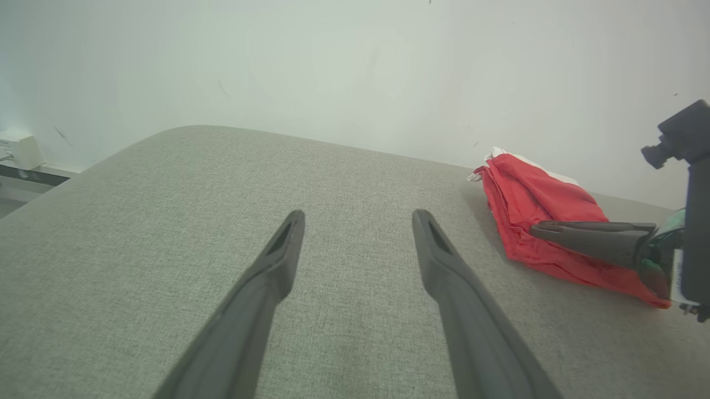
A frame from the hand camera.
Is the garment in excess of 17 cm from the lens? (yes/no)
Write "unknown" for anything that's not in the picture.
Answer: yes
